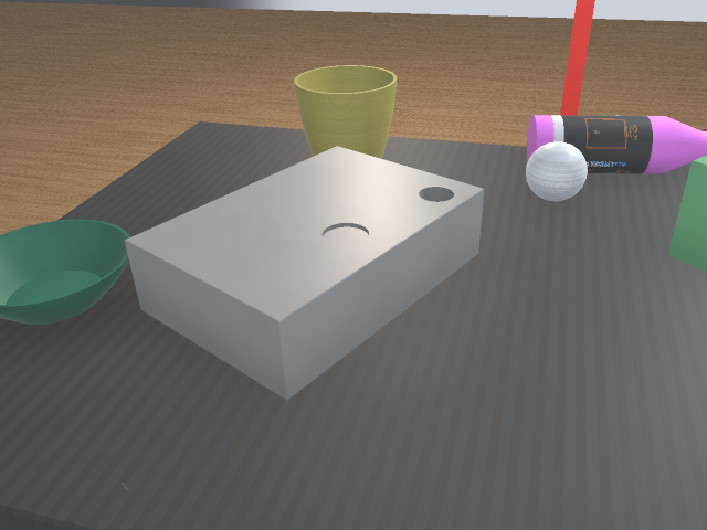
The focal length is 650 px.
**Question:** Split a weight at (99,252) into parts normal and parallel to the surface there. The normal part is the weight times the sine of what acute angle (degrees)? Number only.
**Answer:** 41

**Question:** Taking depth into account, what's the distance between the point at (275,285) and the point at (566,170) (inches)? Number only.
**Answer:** 11

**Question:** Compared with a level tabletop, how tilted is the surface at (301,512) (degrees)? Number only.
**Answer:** 0

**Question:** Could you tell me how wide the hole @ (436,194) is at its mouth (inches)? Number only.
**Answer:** 1

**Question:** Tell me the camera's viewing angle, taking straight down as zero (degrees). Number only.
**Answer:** 59

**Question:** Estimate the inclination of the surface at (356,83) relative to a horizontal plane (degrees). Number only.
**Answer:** 83

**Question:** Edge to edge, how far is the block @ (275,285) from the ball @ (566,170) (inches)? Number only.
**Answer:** 4

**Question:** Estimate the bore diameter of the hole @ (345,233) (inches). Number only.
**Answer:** 1

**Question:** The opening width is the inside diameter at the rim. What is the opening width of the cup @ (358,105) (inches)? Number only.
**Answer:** 3

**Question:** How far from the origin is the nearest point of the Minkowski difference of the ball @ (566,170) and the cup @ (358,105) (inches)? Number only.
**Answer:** 5

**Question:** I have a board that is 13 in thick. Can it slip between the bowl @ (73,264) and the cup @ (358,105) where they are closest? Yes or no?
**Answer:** no

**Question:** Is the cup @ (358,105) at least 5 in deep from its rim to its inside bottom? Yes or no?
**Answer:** no

